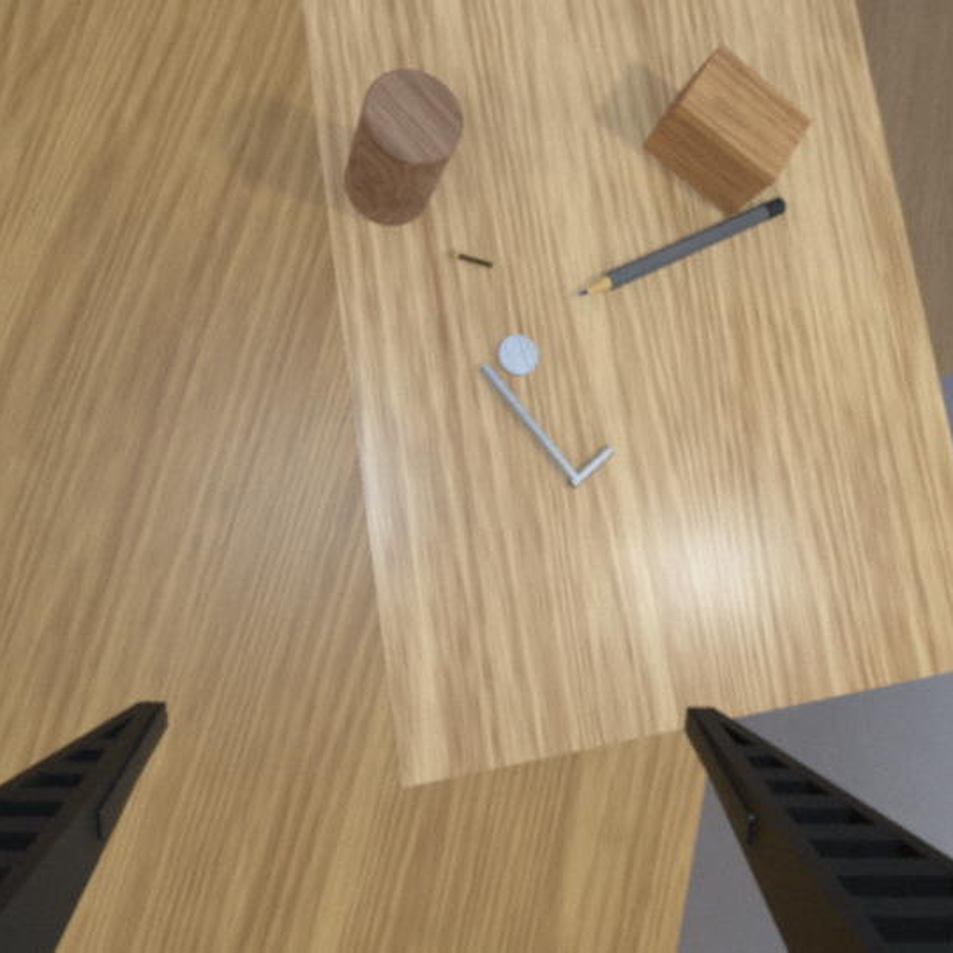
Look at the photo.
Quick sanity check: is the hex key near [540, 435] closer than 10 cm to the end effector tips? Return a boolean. False
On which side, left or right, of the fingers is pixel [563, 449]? My answer: right.
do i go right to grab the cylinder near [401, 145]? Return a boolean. False
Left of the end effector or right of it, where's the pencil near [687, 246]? Pretty sure it's right.
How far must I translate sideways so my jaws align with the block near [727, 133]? Estimate: 14.3 cm to the right.
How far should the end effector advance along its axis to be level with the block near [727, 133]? The block near [727, 133]: 30.4 cm.
